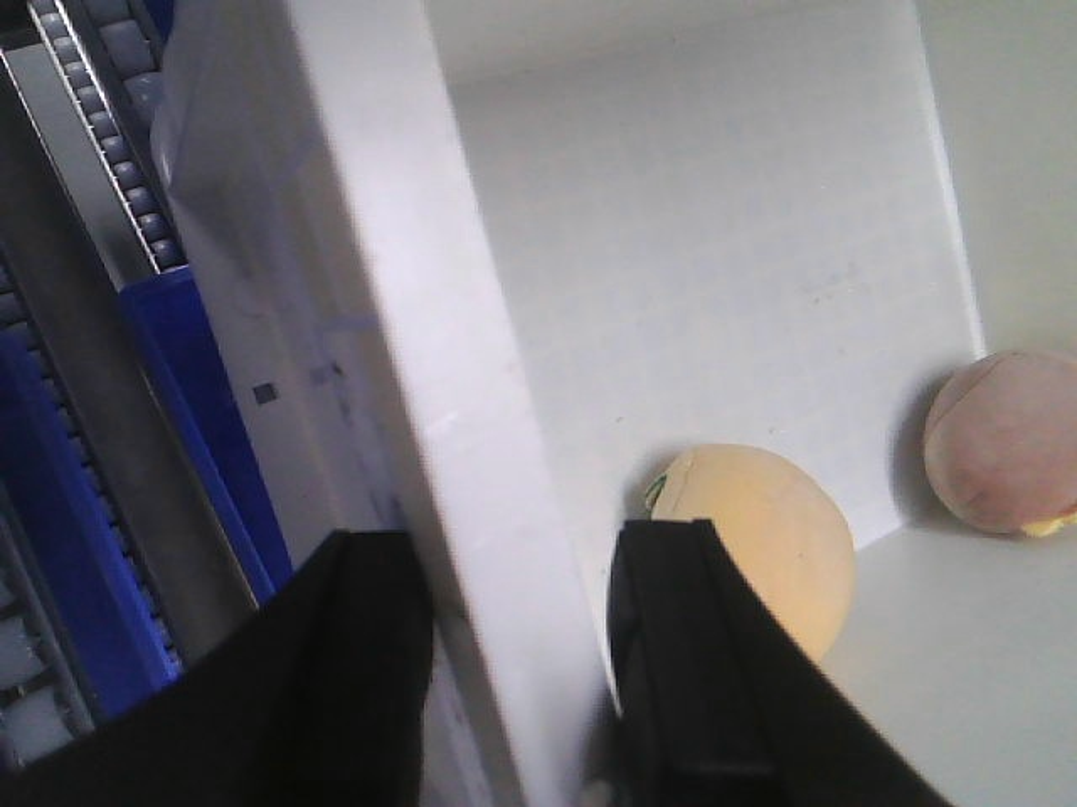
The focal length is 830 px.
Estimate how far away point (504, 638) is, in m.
0.100
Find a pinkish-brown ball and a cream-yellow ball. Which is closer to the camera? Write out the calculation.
Pinkish-brown ball: at (1003, 441), depth: about 38.0 cm
Cream-yellow ball: at (768, 538), depth: about 32.6 cm
Compare the depths: 32.6 < 38.0
Answer: cream-yellow ball
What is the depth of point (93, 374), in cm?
36.9
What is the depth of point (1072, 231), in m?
0.389
